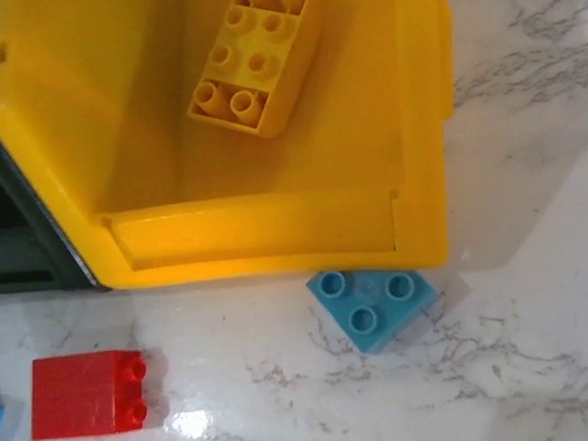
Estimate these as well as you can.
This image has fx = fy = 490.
With respect to the picture, does the small blue lego at pixel [372, 305] head down or up to reach the yellow bin at pixel [247, 213]? up
On the image's horizontal axis, does the red lego at pixel [85, 395] fall left or right of the yellow lego at pixel [260, 54]? left
Compared with the red lego at pixel [85, 395], is the small blue lego at pixel [372, 305] on the right or the left in the picture? right
